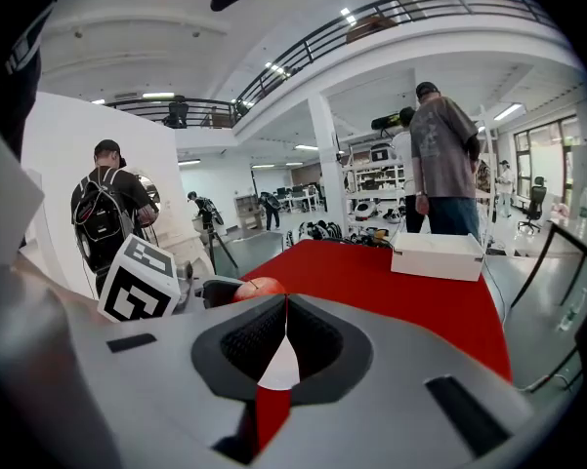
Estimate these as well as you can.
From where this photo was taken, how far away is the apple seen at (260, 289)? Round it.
about 18 cm
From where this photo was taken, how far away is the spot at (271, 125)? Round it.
about 257 cm
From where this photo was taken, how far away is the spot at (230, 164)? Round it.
about 439 cm
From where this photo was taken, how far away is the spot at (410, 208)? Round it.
about 114 cm
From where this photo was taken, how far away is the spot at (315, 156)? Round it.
about 480 cm
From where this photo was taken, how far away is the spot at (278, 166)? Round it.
about 522 cm
